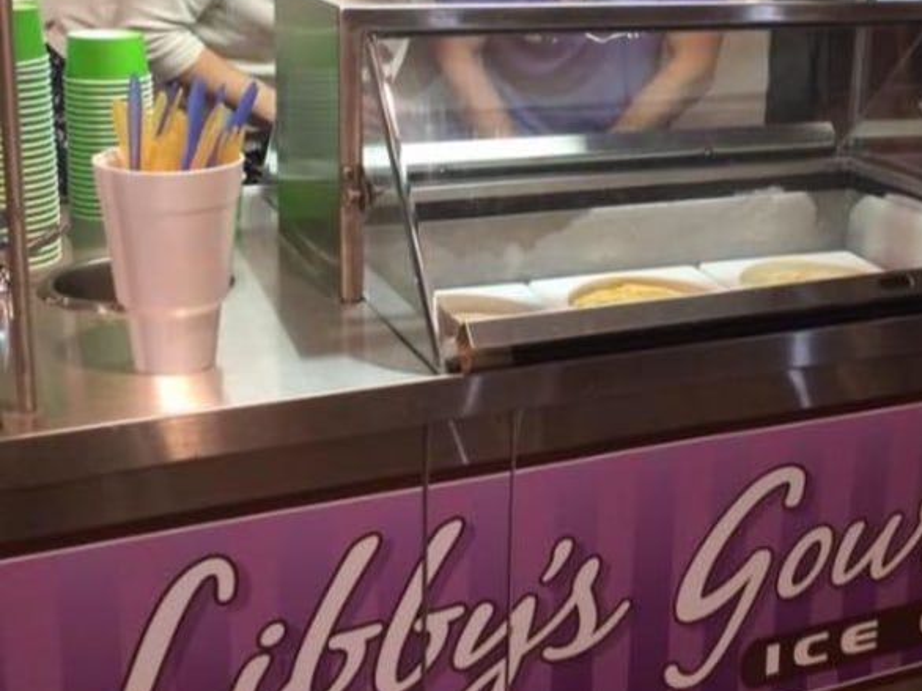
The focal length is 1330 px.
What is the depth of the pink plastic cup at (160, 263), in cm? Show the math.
Opposite edges: (168, 171), (168, 375)
Physical span ~ 16.9 cm
Span in the image = 375 - 171 = 204 px
Depth = focal length * physical span / span in the image = 1330 * 16.9 / 204 = 110.2 cm
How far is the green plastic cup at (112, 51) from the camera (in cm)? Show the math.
Opposite edges: (64, 56), (148, 56)
Physical span ~ 8.6 cm
Span in the image = 148 - 64 = 84 px
Depth = focal length * physical span / span in the image = 1330 * 8.6 / 84 = 136.2 cm
